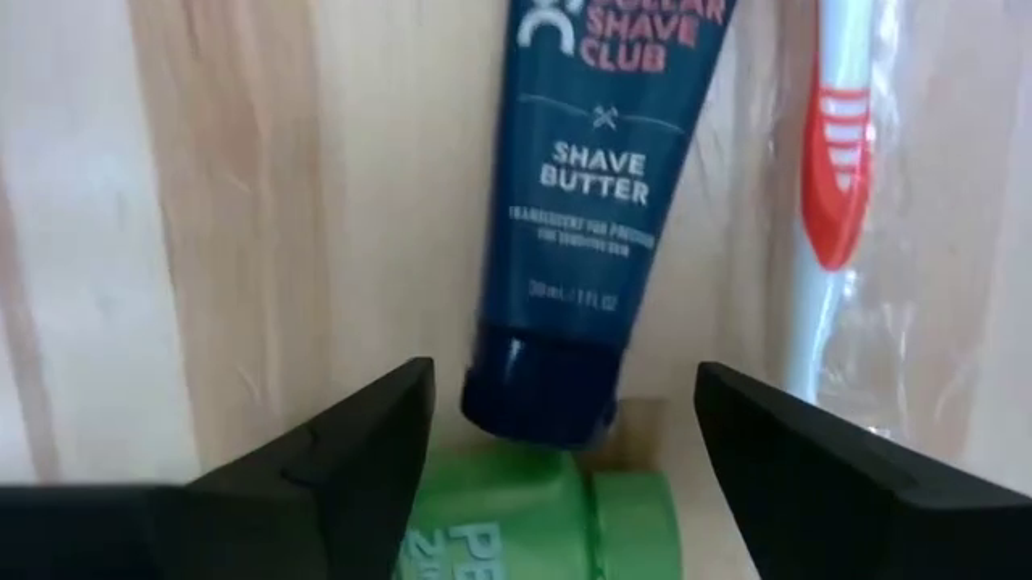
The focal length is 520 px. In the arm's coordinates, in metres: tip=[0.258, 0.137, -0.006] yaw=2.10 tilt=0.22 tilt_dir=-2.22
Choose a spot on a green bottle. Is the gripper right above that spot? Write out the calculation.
Green bottle: at (516, 516)
Where the gripper would land: (569, 381)
Gap right in the image ≈ -0.010 m
Gap up in the image ≈ -0.023 m
Image right, in the arm's axes = (cos(yaw), sin(yaw)) = (cos(2.10), sin(2.10)) = (-0.505, 0.863)
Image up, in the arm's axes = (-sin(yaw), cos(yaw)) = (-0.863, -0.505)
Move = gap right * image right + gap up * image up = -0.010 * (-0.505, 0.863) + (-0.023) * (-0.863, -0.505) = (0.025, 0.003) m
New position = tip + move = (0.258, 0.137) + (0.025, 0.003) = (0.283, 0.140) m
Distance to move = sqrt(0.025^2 + 0.003^2) = 0.025 m
Lined up (within 0.02 m)? 0.025 >= 0.02, so no
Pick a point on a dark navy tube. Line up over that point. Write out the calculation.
Dark navy tube: at (589, 178)
Where the gripper would land: (569, 381)
Gap right in the image ≈ 0.002 m
Gap up in the image ≈ 0.041 m
Image right, in the arm's axes = (cos(yaw), sin(yaw)) = (cos(2.10), sin(2.10)) = (-0.505, 0.863)
Image up, in the arm's axes = (-sin(yaw), cos(yaw)) = (-0.863, -0.505)
Move = gap right * image right + gap up * image up = 0.002 * (-0.505, 0.863) + 0.041 * (-0.863, -0.505) = (-0.036, -0.019) m
New position = tip + move = (0.258, 0.137) + (-0.036, -0.019) = (0.222, 0.118) m
Distance to move = sqrt((-0.036)^2 + (-0.019)^2) = 0.041 m
Already lined up (within 0.02 m)? 0.041 >= 0.02, so no
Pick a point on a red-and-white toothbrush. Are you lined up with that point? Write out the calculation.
Red-and-white toothbrush: at (836, 161)
Where the gripper would land: (569, 381)
Gap right in the image ≈ 0.047 m
Gap up in the image ≈ 0.044 m
Image right, in the arm's axes = (cos(yaw), sin(yaw)) = (cos(2.10), sin(2.10)) = (-0.505, 0.863)
Image up, in the arm's axes = (-sin(yaw), cos(yaw)) = (-0.863, -0.505)
Move = gap right * image right + gap up * image up = 0.047 * (-0.505, 0.863) + 0.044 * (-0.863, -0.505) = (-0.062, 0.018) m
New position = tip + move = (0.258, 0.137) + (-0.062, 0.018) = (0.196, 0.155) m
Distance to move = sqrt((-0.062)^2 + 0.018^2) = 0.065 m
Lined up (within 0.02 m)? 0.065 >= 0.02, so no
